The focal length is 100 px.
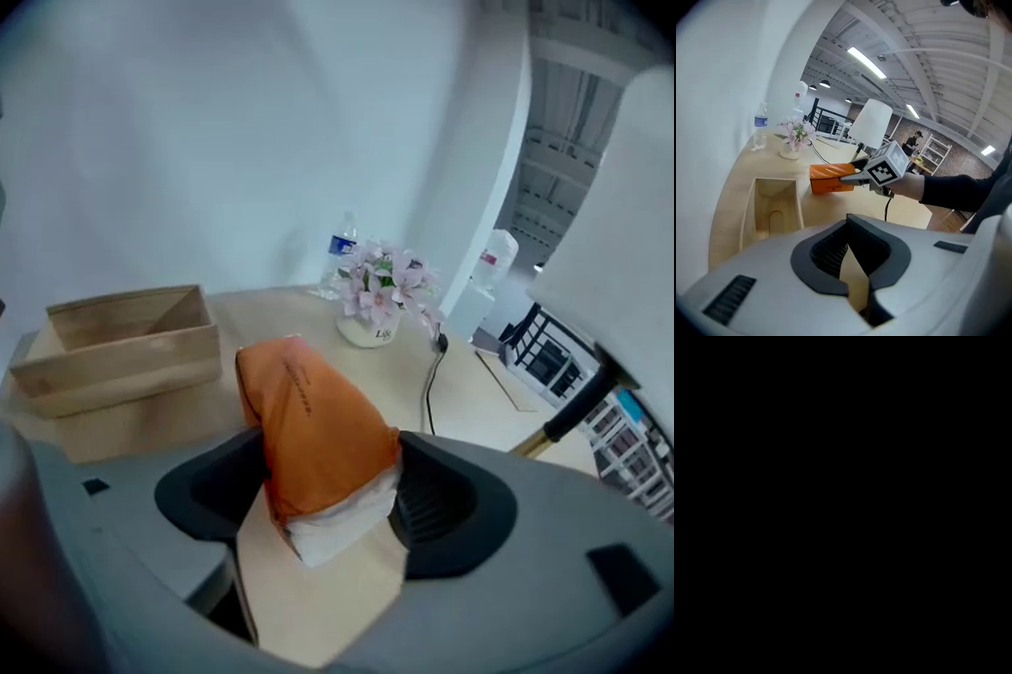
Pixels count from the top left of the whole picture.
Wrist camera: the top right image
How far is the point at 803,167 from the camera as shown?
1.441ft

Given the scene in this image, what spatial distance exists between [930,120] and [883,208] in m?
5.503

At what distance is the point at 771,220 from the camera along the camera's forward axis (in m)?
0.206

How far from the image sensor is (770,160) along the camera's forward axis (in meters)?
0.382

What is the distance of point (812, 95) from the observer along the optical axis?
4.337 metres

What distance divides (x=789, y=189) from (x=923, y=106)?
489.9 centimetres

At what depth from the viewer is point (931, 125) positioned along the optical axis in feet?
11.342

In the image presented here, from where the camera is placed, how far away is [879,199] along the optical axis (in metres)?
0.439

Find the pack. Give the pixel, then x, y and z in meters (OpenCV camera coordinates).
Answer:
(828, 180), at (-0.050, 0.037, 0.302)

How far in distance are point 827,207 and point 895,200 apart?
37.7 centimetres

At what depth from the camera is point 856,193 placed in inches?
16.75

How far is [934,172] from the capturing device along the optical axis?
3312 mm

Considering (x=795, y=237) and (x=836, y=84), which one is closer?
(x=795, y=237)

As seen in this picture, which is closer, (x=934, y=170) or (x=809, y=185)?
(x=809, y=185)

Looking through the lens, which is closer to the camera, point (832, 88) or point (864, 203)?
point (864, 203)

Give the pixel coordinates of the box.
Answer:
[751, 208]

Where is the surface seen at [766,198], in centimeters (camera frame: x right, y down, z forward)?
(-22.6, 8.9, 24.1)

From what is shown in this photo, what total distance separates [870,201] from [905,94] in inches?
176.59

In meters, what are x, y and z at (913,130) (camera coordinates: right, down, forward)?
(3.426, -1.832, 4.085)
